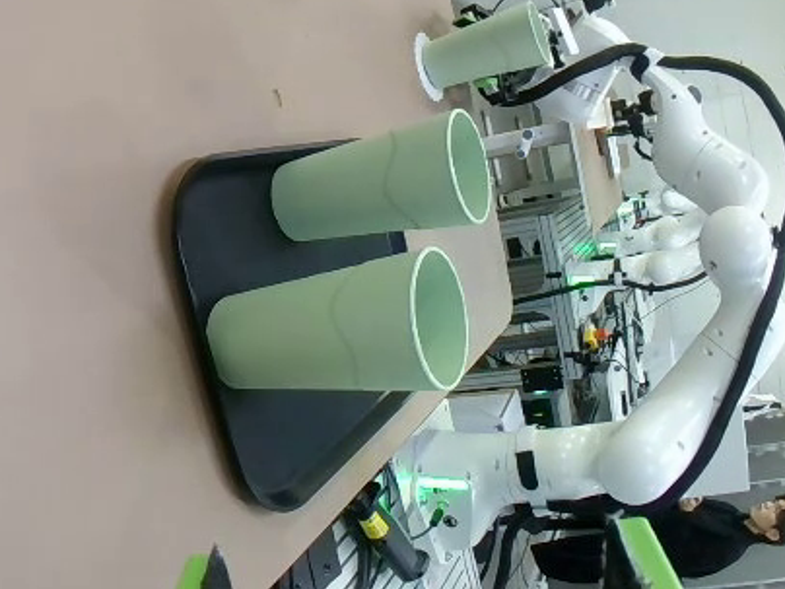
width of the tall mint-green cup at pixel (379, 325) in scene:
0.072 m.
the black rectangular tray observed depth:
0.531 m.
the tall mint-green cup at pixel (379, 325) maximum length:
0.169 m.
